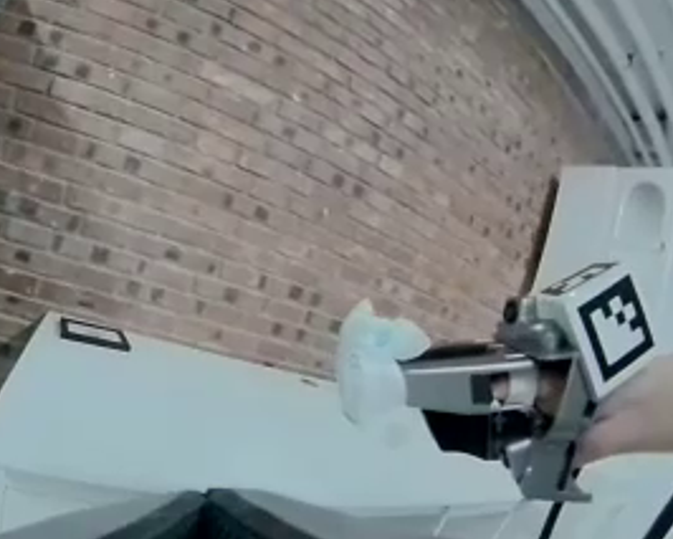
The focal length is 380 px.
How far would I have to move to get from the surface at [292, 216] to the surface at [54, 92] in a straight line? Answer in a sentence.
The straight-line distance between the surface at [292, 216] and the surface at [54, 92] is 70.1 centimetres.
Quick sanity check: the surface at [292, 216] more than 60 centimetres out from the camera? Answer yes or no.
yes
Is the gap between the camera and the surface at [168, 426] smaller than 68 centimetres? Answer yes or no.
yes
how far apart the surface at [84, 135] and the surface at [466, 444]
Answer in a sentence.
Measured point to point, the surface at [84, 135] and the surface at [466, 444] are 93.0 centimetres apart.
I need to know which is nearer the camera, the surface at [54, 92] or the surface at [1, 527]. Answer in a sentence.
Of the surface at [1, 527] and the surface at [54, 92], the one nearer the lens is the surface at [1, 527].
Could you estimate how far the surface at [370, 229] is from the camera? Answer in a sentence.
The camera is separated from the surface at [370, 229] by 126.8 centimetres.
distance camera the surface at [466, 444]
Answer in a sentence.
The camera sees the surface at [466, 444] at a depth of 28.6 centimetres.
